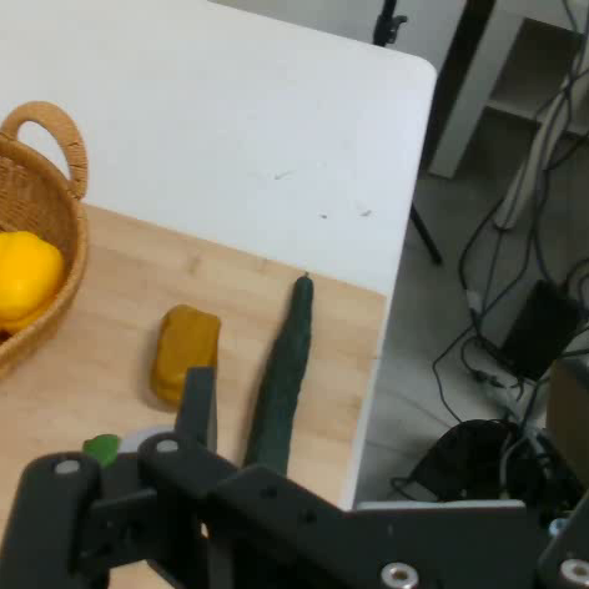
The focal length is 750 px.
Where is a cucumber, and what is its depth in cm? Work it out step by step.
Pixel: (275, 411)
Opposite edges: (266, 369), (304, 376)
Size in the image = sqrt((304 - 266)**2 + (376 - 369)**2) = 39 px
Physical size ~ 3.3 cm
Depth = focal length * physical size / size in the image = 750 * 3.3 / 39 = 63.5 cm
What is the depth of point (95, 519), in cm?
12.5
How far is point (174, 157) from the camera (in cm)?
80.1
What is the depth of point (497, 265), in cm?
163.6
